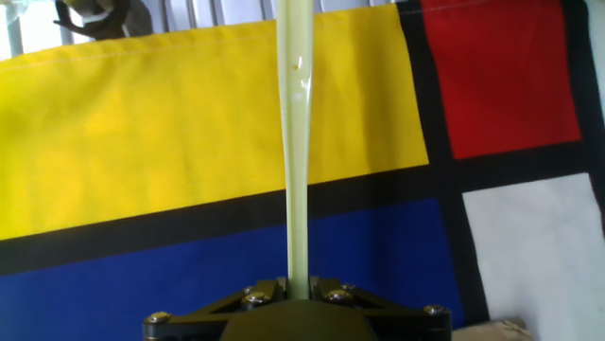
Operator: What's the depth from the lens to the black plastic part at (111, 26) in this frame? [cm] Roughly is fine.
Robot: 31
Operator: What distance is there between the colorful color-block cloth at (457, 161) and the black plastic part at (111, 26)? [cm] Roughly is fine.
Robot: 28
